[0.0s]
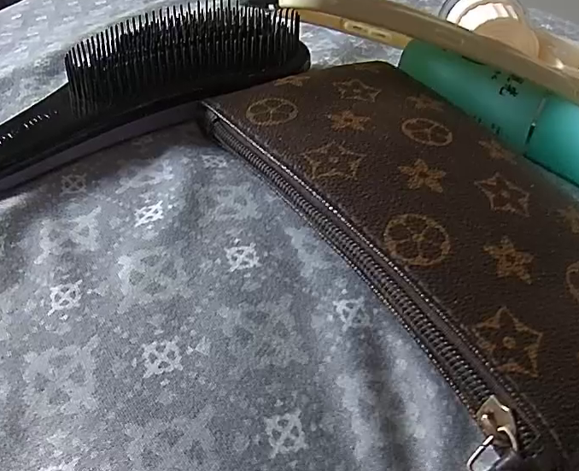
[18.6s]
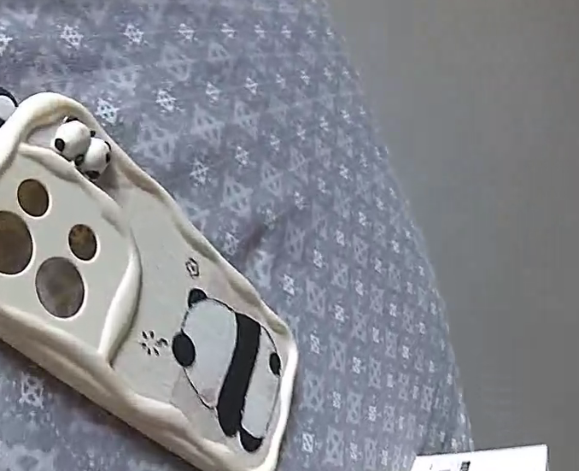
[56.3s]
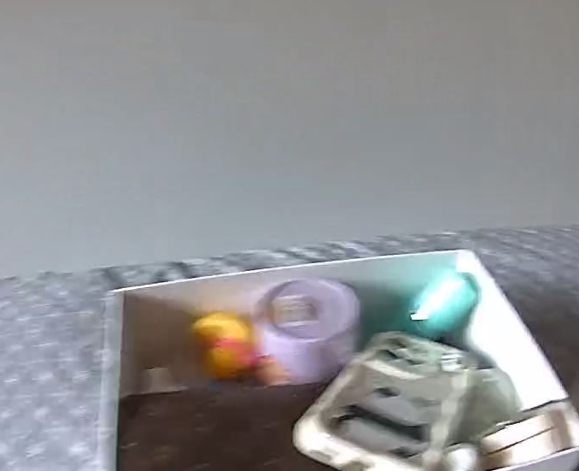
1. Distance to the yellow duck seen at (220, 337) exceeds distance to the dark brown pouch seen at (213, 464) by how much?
Approx. 5.0 inches.
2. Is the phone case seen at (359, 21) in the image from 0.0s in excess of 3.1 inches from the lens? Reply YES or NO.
YES.
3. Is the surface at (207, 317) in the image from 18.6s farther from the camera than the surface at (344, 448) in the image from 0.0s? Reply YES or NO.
YES.
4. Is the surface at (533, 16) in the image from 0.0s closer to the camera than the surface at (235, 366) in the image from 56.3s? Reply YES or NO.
NO.
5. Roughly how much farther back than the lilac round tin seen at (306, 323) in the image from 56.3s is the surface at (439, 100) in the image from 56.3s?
Approx. 28.8 inches.
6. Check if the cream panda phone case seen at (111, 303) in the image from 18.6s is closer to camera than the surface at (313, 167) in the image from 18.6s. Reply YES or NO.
YES.
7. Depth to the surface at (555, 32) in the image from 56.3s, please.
Approx. 40.1 inches.
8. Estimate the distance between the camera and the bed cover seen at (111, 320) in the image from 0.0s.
Approx. 5.3 inches.
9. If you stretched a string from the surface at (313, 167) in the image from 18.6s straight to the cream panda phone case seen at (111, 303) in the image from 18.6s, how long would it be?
Approx. 8.8 inches.
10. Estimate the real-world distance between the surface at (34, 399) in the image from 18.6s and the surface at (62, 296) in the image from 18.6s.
Approx. 1.4 inches.
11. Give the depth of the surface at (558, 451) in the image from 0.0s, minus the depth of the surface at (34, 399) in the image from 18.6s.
-2.0 inches.
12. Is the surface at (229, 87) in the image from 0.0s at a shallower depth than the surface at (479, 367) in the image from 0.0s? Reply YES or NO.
NO.
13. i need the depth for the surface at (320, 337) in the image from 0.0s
Approx. 5.3 inches.
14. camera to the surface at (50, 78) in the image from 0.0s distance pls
Approx. 10.3 inches.
